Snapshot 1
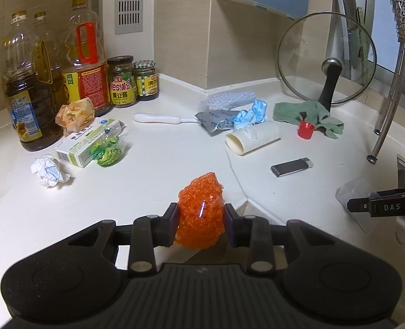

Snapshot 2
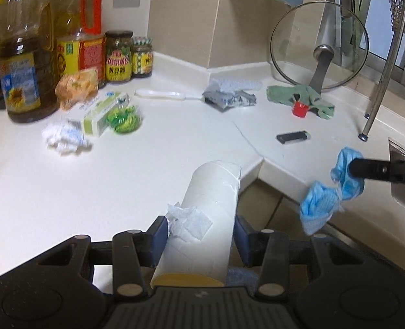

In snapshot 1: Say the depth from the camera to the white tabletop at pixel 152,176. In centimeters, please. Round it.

29cm

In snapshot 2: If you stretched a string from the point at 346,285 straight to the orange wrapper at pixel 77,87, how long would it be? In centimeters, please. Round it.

44cm

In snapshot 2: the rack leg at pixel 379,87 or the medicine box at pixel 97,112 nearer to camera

The medicine box

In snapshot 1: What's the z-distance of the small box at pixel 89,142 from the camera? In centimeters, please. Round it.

31cm

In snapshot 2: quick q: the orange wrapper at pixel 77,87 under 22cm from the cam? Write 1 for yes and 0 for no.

0

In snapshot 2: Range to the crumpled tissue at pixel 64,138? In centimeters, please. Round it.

28cm

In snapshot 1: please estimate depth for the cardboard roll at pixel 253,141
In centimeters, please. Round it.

34cm

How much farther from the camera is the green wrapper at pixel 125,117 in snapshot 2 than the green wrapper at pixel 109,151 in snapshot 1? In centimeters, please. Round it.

6cm

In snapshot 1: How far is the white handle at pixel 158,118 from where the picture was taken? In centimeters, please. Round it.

41cm

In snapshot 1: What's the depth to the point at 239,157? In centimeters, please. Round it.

34cm

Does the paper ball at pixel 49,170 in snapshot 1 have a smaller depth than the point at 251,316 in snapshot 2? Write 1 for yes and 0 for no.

0

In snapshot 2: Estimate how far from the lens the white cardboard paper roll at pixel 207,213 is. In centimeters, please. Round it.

14cm

